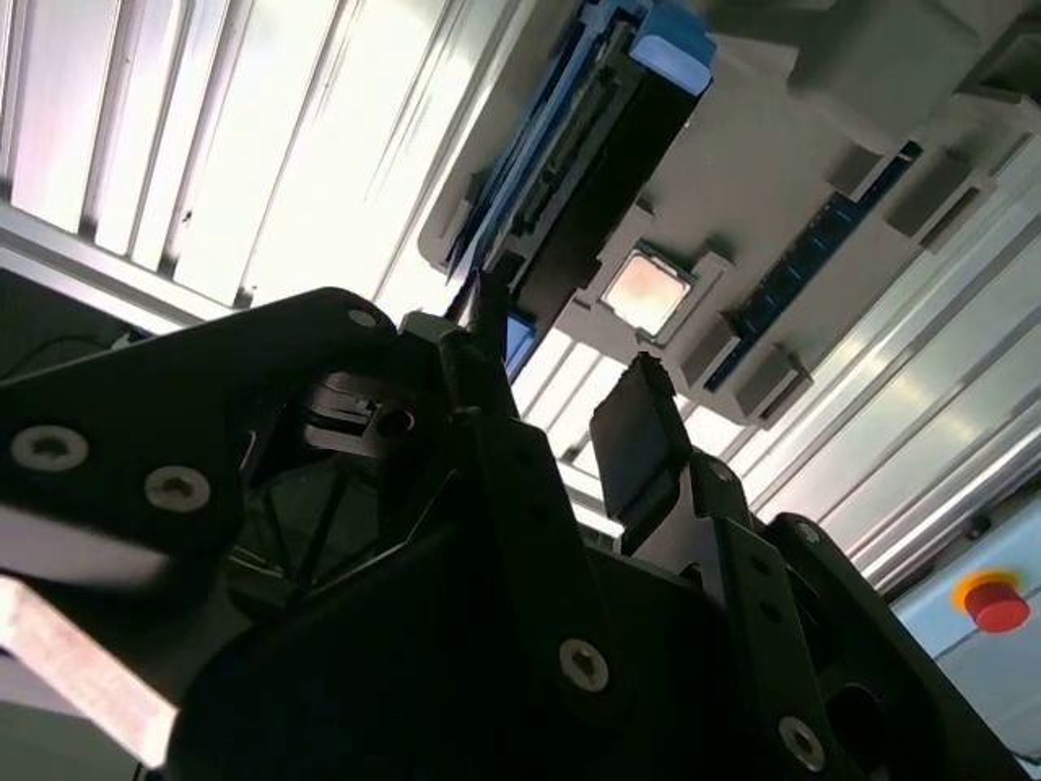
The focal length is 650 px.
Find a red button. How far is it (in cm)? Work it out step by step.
Pixel: (999, 610)
Edge pixels: (977, 626), (1014, 589)
Size in the image = √((1014 − 977)² + (626 − 589)²) = 52 px
Physical size ≈ 2.9 cm
Distance = focal length × physical size ÷ size in the image = 650 × 2.9 ÷ 52 = 36.2 cm
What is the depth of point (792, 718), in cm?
6.9
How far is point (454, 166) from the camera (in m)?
0.293
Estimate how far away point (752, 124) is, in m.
0.276
